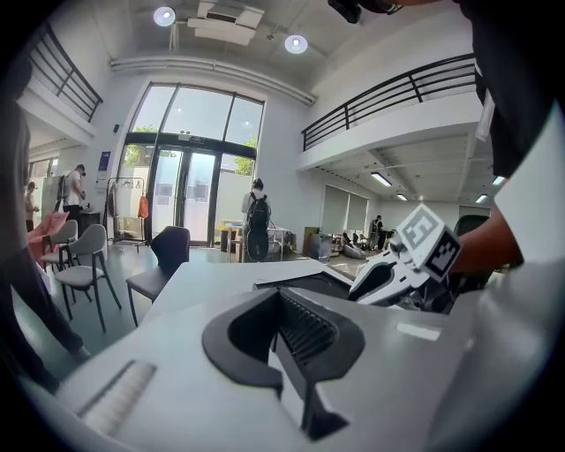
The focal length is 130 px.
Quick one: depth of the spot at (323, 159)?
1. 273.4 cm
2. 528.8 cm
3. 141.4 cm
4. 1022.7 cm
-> 1. 273.4 cm
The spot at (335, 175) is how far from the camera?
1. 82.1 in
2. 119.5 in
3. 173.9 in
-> 3. 173.9 in
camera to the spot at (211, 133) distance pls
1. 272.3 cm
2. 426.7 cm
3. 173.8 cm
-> 1. 272.3 cm
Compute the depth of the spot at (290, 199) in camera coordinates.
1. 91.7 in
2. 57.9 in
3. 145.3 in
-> 3. 145.3 in
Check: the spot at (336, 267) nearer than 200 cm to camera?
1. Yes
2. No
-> 2. No
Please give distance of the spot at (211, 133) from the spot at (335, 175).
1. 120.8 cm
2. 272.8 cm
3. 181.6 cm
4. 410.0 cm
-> 4. 410.0 cm
